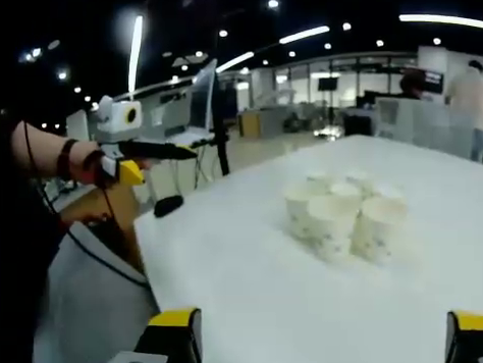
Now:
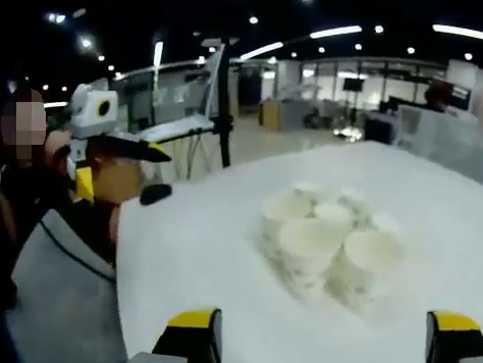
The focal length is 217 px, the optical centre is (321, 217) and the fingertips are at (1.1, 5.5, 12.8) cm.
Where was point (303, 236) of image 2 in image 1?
[327, 205]
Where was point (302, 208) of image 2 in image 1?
[319, 189]
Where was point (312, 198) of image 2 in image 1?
[323, 182]
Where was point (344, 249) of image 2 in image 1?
[362, 212]
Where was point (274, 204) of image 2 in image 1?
[294, 189]
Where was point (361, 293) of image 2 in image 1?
[381, 246]
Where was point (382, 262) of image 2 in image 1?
[394, 217]
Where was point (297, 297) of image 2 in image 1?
[326, 261]
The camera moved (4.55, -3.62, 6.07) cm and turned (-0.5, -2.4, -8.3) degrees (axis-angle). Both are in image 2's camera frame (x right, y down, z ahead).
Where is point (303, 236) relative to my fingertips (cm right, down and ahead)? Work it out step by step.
In image 1: (327, 205)
Lens distortion: small
Without the rotation = (327, 205) rotated by (0.5, 2.4, 8.3) degrees = (338, 205)
Disparity in x = 338 − 303 = 35 px
Pixels from centre = 338 − 321 = 17 px
Depth = (focal length × move right − pixels from centre × move ahead) / disparity = (217 × 4.55 − 17 × 6.07) / 35 = (987.35 − 103.19) / 35 = 884.16 / 35 = 25.3 cm
Right of the camera = (x − centre x) × depth / focal length = (303 − 321) × 25.3 / 217 = -2.1 cm
Down from the camera = (y − centre y) × depth / focal length = (236 − 217) × 25.3 / 217 = 2.2 cm
From the fingertips = (right, down, depth) − fingertips = (-2.1, 2.2, 25.3) − (1.1, 5.5, 12.8) = (-3.2, -3.3, 12.5) cm
If I closed now, would that point be between the fingertips? no
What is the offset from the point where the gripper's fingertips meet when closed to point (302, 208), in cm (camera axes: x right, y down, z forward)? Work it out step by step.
In image 1: (319, 189)
Lens distortion: small
Without the rotation = (319, 189) rotated by (0.5, 2.4, 8.3) degrees = (332, 188)
Disparity in x = 332 − 302 = 30 px
Pixels from centre = 332 − 321 = 11 px
Depth = (focal length × move right − pixels from centre × move ahead) / disparity = (217 × 4.55 − 11 × 6.07) / 30 = (987.35 − 66.77) / 30 = 920.58 / 30 = 30.7 cm
Right of the camera = (x − centre x) × depth / focal length = (302 − 321) × 30.7 / 217 = -2.7 cm
Down from the camera = (y − centre y) × depth / focal length = (208 − 217) × 30.7 / 217 = -1.3 cm
From the fingertips = (right, down, depth) − fingertips = (-2.7, -1.3, 30.7) − (1.1, 5.5, 12.8) = (-3.8, -6.8, 17.9) cm
If I closed now, would that point be between the fingertips? no
